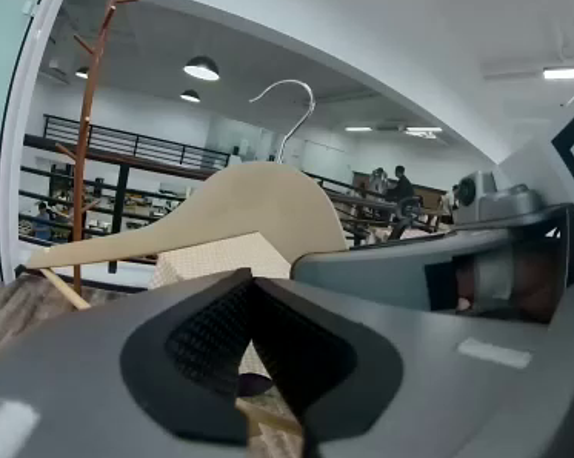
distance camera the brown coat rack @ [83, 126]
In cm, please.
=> 58.4 centimetres
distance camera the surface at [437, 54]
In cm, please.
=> 237.7 centimetres
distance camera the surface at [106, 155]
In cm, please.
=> 124.5 centimetres
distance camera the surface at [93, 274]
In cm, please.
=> 148.2 centimetres
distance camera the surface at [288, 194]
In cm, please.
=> 14.6 centimetres
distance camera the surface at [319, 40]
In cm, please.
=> 157.2 centimetres
